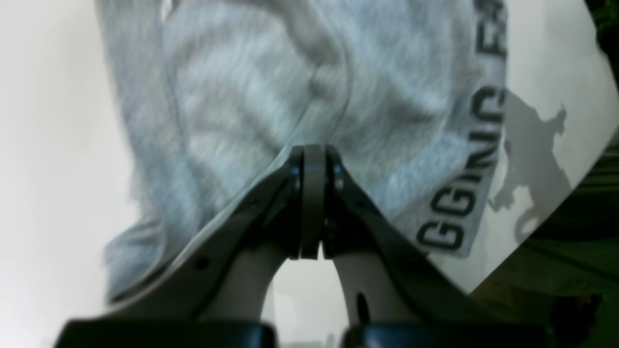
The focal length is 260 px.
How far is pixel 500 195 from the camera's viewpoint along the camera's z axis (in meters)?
0.276

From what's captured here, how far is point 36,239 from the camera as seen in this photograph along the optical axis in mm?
146

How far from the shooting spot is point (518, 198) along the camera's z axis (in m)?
0.291

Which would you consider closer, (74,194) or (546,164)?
(74,194)

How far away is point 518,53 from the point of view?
1.031 feet

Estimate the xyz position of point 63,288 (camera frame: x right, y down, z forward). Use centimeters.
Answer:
(-14.6, 6.5, 15.0)

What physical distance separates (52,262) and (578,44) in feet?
2.147

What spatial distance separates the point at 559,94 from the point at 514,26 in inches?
4.73

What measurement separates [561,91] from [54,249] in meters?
0.553

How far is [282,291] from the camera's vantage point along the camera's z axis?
208 mm

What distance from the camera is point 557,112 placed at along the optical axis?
346 millimetres

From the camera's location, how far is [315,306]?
21.7cm

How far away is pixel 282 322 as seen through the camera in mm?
206

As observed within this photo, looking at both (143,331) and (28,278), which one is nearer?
(143,331)

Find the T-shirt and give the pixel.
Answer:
(299, 96)

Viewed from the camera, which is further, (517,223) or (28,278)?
(517,223)

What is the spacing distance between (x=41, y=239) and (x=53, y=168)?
4.1cm

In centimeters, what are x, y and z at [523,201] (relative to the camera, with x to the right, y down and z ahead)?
(23.5, 2.8, 29.4)
